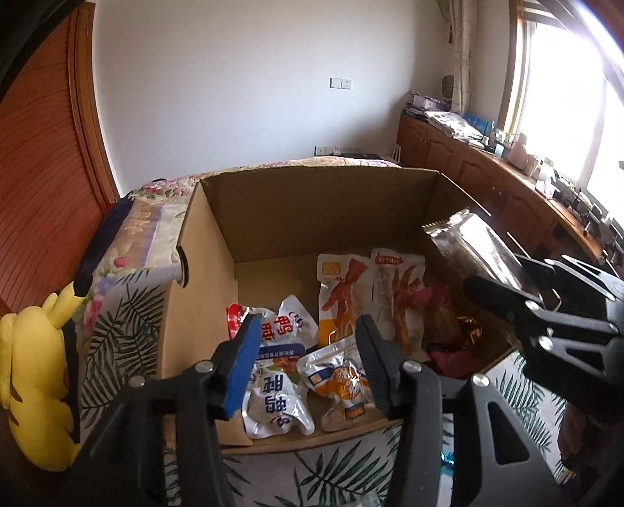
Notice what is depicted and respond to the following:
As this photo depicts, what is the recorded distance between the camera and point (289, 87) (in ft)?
4.750

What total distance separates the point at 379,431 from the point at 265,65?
1.932m

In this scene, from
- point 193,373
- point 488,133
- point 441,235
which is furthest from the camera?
point 488,133

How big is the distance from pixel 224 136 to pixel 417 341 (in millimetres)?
1884

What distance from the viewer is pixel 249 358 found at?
9.5cm

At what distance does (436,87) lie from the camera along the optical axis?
155.0cm

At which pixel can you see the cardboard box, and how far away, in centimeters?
(312, 206), 27.6 centimeters

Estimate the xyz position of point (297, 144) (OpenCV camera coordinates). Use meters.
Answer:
(-0.101, -0.941, 1.801)

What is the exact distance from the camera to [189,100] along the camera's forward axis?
1.300 m

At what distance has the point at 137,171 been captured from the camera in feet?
5.027

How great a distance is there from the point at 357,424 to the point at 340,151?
6.821 ft

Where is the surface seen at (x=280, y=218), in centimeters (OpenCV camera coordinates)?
(-3.4, -4.8, 27.7)

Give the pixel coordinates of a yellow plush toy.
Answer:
[35, 374]

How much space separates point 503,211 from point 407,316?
4.270 ft

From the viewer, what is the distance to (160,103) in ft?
4.041

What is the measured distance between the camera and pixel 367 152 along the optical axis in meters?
1.985

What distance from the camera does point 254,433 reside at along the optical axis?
15.6cm

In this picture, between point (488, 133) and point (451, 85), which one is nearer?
point (488, 133)

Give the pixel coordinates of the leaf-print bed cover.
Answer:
(117, 312)

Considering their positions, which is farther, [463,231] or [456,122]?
[456,122]
